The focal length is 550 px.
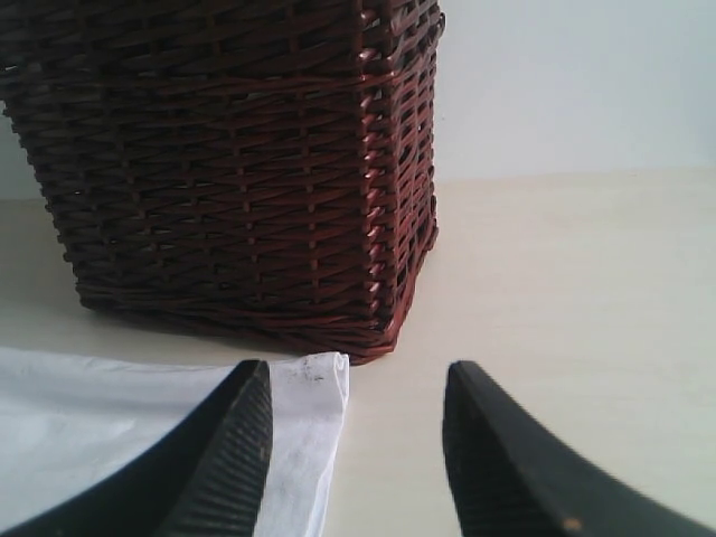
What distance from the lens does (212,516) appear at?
7.5 centimetres

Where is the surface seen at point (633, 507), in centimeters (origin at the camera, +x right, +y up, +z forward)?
(3.4, -3.2, 6.8)

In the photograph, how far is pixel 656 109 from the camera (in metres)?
0.638

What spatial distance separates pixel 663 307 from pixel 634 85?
0.299 metres

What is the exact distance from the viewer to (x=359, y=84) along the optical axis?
0.310 m

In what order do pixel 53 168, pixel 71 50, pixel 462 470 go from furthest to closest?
1. pixel 53 168
2. pixel 71 50
3. pixel 462 470

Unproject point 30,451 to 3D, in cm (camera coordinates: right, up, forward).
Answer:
(-20.2, -12.7, 34.5)

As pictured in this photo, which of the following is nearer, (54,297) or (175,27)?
(175,27)

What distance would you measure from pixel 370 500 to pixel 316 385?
0.323 ft

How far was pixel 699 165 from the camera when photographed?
0.671 metres

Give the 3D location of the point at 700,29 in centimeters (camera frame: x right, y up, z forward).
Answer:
(36.7, 23.1, 59.2)

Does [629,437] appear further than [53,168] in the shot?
No

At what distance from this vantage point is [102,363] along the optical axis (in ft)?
1.340

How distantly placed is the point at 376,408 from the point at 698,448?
7.63 inches

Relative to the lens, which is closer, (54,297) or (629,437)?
(629,437)

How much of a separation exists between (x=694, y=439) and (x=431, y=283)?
22.5 cm

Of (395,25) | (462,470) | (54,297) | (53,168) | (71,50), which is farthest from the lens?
(54,297)

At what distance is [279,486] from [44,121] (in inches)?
11.57

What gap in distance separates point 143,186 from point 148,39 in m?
0.103

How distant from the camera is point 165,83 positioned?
33.9 centimetres

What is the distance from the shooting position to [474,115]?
65.2cm

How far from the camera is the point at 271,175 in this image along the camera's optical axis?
0.354 m

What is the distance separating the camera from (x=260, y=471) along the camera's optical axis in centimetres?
10.7
